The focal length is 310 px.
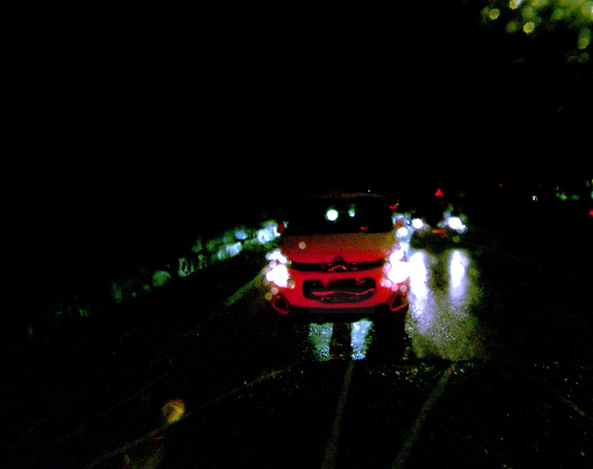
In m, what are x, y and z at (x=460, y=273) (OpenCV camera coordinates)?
(3.73, 0.91, 6.57)

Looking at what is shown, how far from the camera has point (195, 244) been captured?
6.59m

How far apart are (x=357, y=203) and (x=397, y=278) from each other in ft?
5.93

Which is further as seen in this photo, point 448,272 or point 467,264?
point 467,264

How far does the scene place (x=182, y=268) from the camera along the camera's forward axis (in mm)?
6100

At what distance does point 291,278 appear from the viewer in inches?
142

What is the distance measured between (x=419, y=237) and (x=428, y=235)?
316 millimetres

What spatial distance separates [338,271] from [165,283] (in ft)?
10.9

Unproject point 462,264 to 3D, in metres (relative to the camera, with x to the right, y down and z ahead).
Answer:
(4.26, 0.81, 7.37)

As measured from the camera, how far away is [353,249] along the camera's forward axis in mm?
3900

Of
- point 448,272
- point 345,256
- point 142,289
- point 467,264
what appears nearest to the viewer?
point 345,256

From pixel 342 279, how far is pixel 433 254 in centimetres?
834

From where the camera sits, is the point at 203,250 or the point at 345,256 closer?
the point at 345,256

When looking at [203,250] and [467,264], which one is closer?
[203,250]

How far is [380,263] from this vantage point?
3.57m

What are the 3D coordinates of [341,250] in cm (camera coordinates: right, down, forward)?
(57, 21, 390)

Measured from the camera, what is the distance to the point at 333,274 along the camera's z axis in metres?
3.49

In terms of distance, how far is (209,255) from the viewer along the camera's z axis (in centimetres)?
713

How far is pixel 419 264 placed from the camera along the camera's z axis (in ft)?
25.6

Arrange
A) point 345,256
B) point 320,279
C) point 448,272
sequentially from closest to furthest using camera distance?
point 320,279 < point 345,256 < point 448,272

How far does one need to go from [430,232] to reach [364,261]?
797 centimetres

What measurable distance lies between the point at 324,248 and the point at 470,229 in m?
14.8

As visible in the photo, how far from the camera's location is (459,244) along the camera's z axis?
33.8 feet
